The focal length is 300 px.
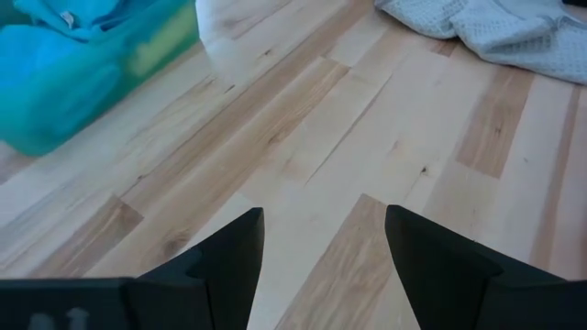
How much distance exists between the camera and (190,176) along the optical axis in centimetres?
25.6

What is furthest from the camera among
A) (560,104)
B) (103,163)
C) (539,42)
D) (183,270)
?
(539,42)

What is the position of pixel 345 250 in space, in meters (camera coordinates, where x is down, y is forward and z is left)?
(0.059, 0.213, -0.035)

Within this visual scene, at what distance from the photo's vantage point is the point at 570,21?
353 mm

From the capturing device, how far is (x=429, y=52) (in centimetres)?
35.6

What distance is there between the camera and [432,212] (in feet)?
0.753

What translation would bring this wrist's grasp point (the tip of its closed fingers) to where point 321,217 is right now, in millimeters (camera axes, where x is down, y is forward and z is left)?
(19, 119, -9)

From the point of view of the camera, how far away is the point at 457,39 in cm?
37.1

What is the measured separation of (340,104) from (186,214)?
0.182 meters

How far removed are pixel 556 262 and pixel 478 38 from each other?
25.5 centimetres

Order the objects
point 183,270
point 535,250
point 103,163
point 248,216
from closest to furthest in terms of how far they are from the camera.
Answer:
point 183,270 → point 248,216 → point 535,250 → point 103,163

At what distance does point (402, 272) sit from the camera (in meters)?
0.093

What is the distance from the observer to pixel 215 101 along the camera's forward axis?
0.313 m

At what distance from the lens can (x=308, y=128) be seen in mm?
286

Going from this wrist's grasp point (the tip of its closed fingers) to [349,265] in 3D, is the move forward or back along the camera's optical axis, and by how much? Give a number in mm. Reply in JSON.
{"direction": "forward", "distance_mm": 97}

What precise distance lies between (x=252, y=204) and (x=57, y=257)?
0.478ft

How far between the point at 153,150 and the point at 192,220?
88 mm

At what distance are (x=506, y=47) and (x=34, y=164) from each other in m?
0.499

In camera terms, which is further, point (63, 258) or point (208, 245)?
point (63, 258)

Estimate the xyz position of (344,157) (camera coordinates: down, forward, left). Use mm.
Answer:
(-10, 264, -43)

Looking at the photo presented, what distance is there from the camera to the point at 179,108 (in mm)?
307

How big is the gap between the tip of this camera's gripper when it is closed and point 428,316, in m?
0.045

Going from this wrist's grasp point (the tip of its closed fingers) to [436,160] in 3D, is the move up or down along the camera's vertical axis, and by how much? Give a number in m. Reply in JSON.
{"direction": "up", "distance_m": 0.025}

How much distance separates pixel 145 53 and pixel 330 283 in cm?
30.8

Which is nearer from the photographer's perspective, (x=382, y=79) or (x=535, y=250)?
(x=535, y=250)

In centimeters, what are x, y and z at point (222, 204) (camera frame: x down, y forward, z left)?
(3.0, 23.8, 5.9)

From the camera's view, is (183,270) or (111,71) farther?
(111,71)
